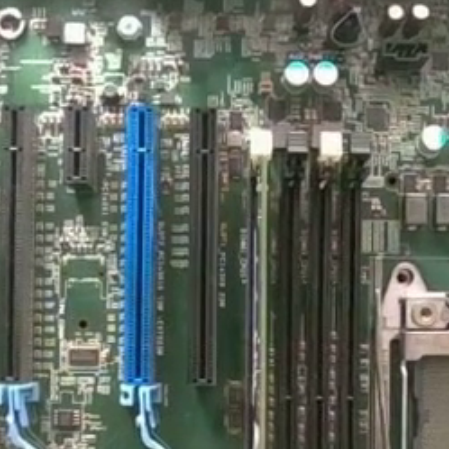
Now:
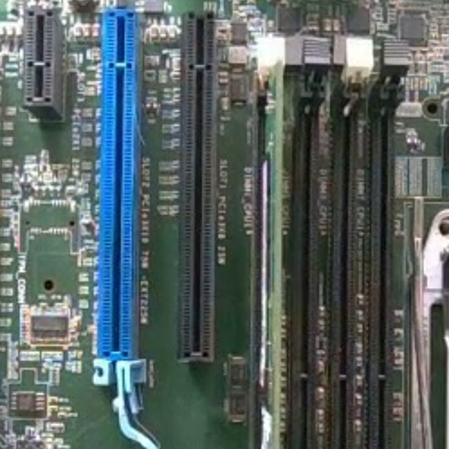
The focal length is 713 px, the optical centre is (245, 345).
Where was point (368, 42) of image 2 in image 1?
[338, 134]
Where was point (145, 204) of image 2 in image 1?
[160, 259]
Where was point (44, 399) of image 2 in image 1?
[79, 416]
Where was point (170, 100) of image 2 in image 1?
[181, 175]
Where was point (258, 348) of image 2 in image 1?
[251, 375]
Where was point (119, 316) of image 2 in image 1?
[141, 349]
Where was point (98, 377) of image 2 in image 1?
[124, 399]
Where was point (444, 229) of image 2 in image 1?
[401, 279]
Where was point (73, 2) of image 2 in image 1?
[102, 97]
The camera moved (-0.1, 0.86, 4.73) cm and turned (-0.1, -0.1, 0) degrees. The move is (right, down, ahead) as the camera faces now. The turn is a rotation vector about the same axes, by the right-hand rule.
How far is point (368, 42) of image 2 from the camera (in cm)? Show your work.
Match in image 1: (338, 134)
Lens distortion: small
Without the rotation = (338, 134) rotated by (0.1, 0.1, 0) degrees = (339, 133)
Shift in y = 133 - 42 = 91 px
Pixels from centre = 133 - 345 = -212 px
Depth = (focal length * move down - pixels from centre * move ahead) / shift = (713 * 0.86 - (-212) * 4.73) / 91 = (613.18 - (-1002.76)) / 91 = 1615.94 / 91 = 17.8 cm
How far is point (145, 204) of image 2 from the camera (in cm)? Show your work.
Match in image 1: (160, 259)
Lens distortion: small
Without the rotation = (160, 259) rotated by (0.1, 0.1, 0) degrees = (161, 258)
Shift in y = 258 - 204 = 54 px
Pixels from centre = 258 - 345 = -87 px
Depth = (focal length * move down - pixels from centre * move ahead) / shift = (713 * 0.86 - (-87) * 4.73) / 54 = (613.18 - (-411.51)) / 54 = 1024.69 / 54 = 19.0 cm
